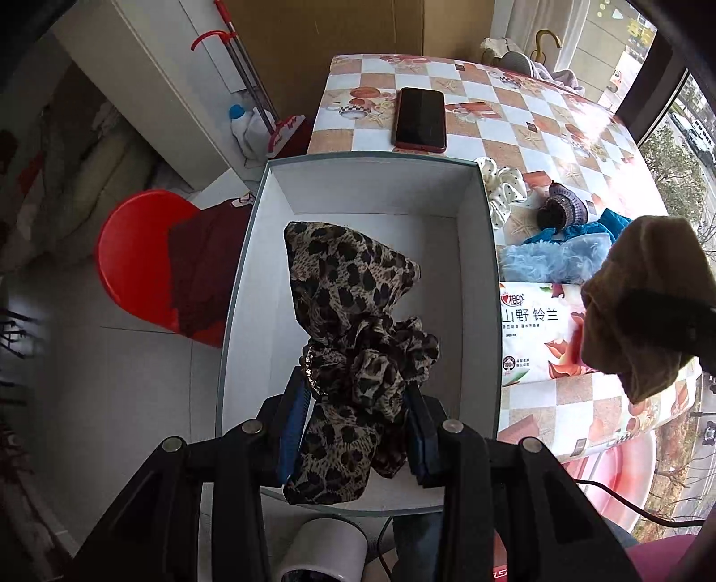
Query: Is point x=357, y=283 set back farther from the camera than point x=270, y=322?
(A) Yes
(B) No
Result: B
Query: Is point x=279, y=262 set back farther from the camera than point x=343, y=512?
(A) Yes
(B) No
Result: A
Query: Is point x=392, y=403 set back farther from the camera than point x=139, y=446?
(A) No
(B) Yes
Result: A
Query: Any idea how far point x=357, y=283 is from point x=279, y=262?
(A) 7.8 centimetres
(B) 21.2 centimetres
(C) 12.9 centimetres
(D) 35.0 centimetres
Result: B
